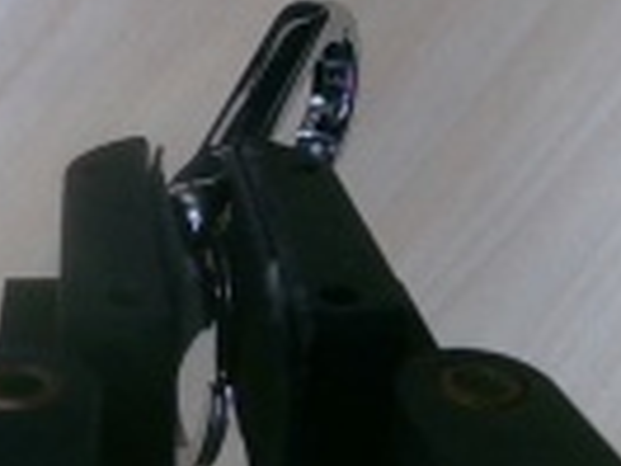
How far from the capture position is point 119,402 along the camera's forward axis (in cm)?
7.8

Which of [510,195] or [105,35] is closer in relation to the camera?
[105,35]

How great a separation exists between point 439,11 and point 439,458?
0.580 ft

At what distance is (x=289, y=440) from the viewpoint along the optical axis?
8.2cm

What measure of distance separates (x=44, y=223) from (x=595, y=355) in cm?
13.1

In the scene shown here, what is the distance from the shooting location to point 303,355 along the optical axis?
0.263ft

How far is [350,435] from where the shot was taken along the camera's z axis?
8.3 centimetres

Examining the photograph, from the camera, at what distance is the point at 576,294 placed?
0.832 feet

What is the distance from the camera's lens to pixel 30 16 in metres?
0.21

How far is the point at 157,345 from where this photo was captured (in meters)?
0.08

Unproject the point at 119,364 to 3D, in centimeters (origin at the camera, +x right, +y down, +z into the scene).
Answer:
(-1.5, 1.0, 7.8)

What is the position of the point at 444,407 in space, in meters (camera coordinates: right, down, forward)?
(0.009, 0.012, 0.075)

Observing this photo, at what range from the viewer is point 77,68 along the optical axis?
214 mm

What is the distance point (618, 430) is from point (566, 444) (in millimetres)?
201
